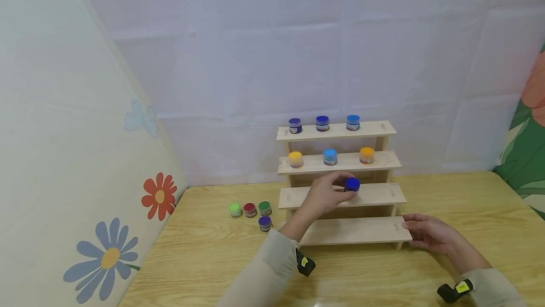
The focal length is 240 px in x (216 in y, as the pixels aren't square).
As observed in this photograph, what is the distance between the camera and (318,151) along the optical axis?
686mm

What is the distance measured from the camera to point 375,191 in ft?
1.80

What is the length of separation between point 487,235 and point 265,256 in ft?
1.79

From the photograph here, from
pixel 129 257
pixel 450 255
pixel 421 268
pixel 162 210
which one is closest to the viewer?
pixel 450 255

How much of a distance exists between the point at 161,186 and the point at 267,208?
1.014ft

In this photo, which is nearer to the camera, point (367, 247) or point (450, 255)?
point (450, 255)

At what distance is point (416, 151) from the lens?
653 mm

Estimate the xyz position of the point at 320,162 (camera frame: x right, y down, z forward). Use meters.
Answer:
(0.121, 0.025, 0.588)

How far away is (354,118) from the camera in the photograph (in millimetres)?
576

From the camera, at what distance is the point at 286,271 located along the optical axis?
0.41 m

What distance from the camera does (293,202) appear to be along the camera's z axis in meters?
0.58

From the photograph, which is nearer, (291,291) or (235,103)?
(291,291)

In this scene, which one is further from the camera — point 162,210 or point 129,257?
point 162,210

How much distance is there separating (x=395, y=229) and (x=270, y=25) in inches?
22.41

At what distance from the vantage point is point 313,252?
55.9cm

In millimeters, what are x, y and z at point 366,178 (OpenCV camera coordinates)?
(287, 85, 695)

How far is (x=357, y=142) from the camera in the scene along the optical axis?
2.205 feet

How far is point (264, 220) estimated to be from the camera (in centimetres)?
63.7

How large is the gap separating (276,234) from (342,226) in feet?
0.67

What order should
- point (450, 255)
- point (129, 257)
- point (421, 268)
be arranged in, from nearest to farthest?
1. point (450, 255)
2. point (421, 268)
3. point (129, 257)

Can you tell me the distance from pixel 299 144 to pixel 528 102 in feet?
2.05

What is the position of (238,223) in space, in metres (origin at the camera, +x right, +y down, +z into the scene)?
(-0.091, 0.214, 0.686)

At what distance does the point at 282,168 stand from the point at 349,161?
16.7cm
